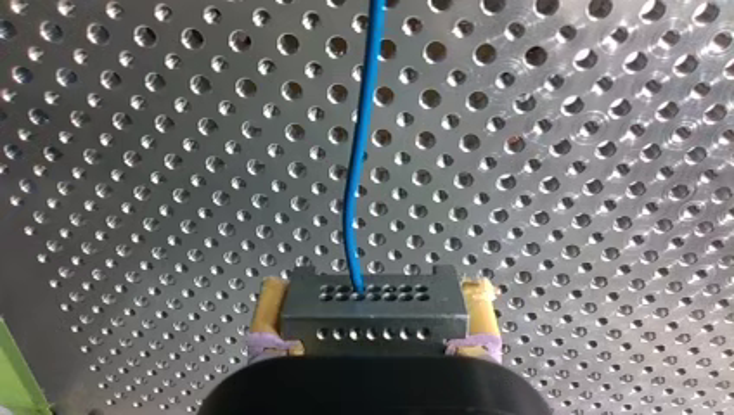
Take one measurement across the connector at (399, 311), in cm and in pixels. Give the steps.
Actual span ≈ 3.9 cm
Endpoints: (279, 311), (466, 311)
Span in the image = 466 - 279 = 187 px
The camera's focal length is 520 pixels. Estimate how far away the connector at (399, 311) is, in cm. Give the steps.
Depth = focal length · actual span / span in the image = 520 · 3.9 / 187 = 10.8 cm
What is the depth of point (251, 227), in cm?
27.1
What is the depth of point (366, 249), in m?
0.277
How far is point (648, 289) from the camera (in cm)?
28.0
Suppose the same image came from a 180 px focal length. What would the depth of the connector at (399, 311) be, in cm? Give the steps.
Depth = focal length · actual span / span in the image = 180 · 3.9 / 187 = 3.8 cm
